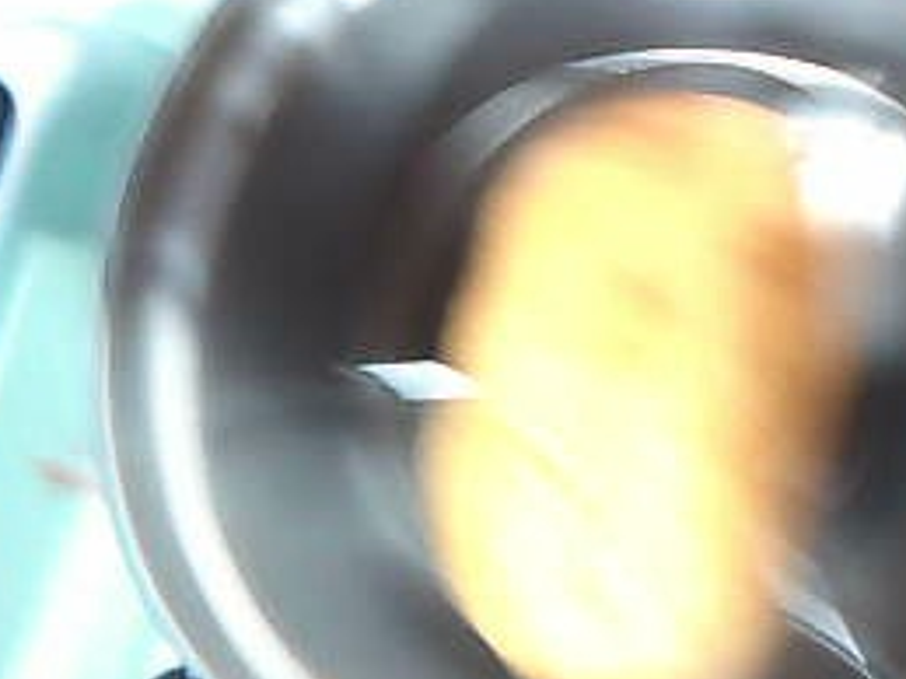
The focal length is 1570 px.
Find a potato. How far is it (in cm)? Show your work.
Pixel: (645, 316)
Endpoints: (445, 353), (827, 454)
Span in the image = sqrt((827 - 445)^2 + (454 - 353)^2) = 395 px
Physical span ≈ 5.8 cm
Depth = focal length * physical span / span in the image = 1570 * 5.8 / 395 = 23.1 cm
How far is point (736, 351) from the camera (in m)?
0.21
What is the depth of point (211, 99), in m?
0.21
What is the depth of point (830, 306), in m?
0.22
